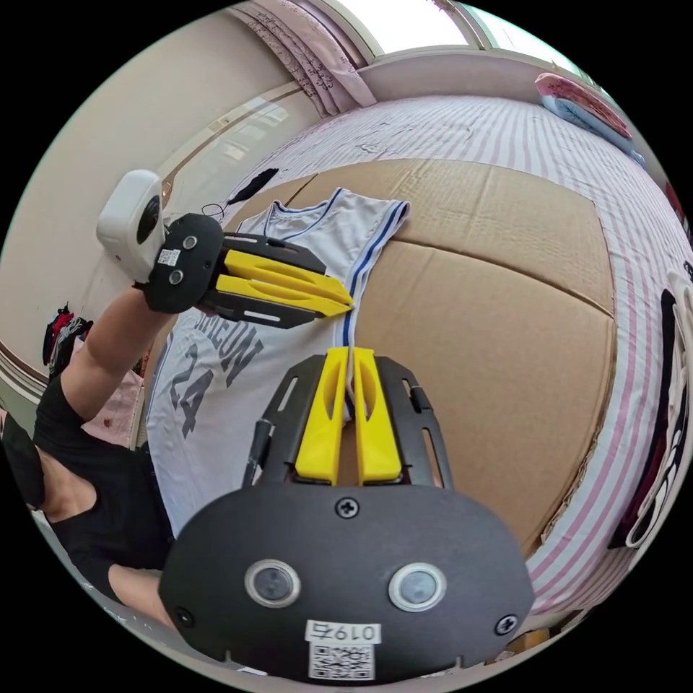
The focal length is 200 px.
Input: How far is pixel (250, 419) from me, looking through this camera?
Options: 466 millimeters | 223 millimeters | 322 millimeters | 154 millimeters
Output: 223 millimeters
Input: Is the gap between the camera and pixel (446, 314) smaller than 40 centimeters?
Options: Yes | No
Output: Yes
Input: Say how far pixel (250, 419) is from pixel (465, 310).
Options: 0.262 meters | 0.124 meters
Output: 0.262 meters
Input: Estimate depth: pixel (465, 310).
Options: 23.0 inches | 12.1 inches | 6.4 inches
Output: 6.4 inches
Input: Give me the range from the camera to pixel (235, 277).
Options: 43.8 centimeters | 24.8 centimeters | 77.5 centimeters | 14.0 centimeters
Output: 14.0 centimeters
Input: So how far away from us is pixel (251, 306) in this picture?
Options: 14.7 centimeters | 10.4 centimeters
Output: 14.7 centimeters
